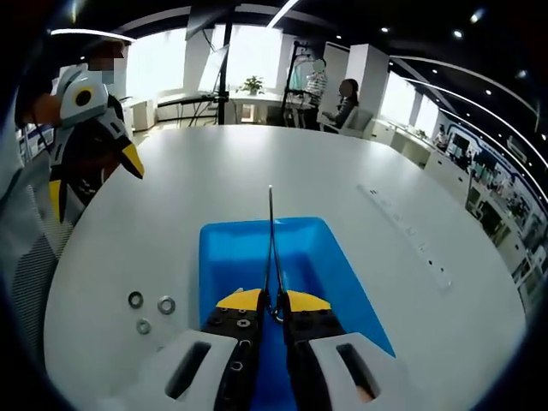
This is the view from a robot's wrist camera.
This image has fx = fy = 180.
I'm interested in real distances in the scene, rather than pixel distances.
* **Distance (the spot at x=180, y=88, the spot at x=376, y=199):** 180 inches
* **distance camera to the spot at x=279, y=111:** 95 inches
* **estimated depth of the spot at x=384, y=161:** 23 inches
* **depth of the spot at x=297, y=163:** 16 inches
* **direct distance the spot at x=275, y=327–the spot at x=279, y=111:** 108 inches
* **sensor-to-spot at x=180, y=88 distance:** 121 inches
